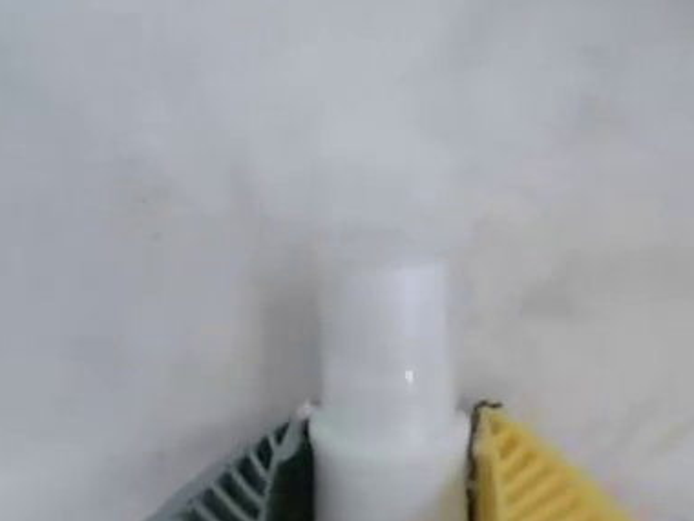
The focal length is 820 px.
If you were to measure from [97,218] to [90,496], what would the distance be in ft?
0.150

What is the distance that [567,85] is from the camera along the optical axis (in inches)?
5.23

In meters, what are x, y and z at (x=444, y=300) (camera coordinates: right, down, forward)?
(0.015, 0.006, 0.122)

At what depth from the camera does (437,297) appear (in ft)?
0.393

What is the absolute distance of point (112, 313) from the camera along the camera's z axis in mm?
134

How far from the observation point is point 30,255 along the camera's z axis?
5.22 inches

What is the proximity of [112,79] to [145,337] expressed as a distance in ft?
0.131

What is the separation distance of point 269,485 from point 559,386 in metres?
0.057

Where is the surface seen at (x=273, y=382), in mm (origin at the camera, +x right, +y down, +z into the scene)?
(-12, 20, 136)

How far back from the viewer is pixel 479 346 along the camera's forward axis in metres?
0.137

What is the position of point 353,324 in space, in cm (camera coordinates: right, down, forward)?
(0.1, 0.9, 11.8)

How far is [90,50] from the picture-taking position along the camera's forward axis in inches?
5.09

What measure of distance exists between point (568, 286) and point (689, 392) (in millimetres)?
29

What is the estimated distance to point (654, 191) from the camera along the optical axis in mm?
135

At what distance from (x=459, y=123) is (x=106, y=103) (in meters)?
0.054

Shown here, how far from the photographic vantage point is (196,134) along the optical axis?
5.17 inches

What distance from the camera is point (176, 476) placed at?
5.42 inches

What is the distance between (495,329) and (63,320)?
0.070m
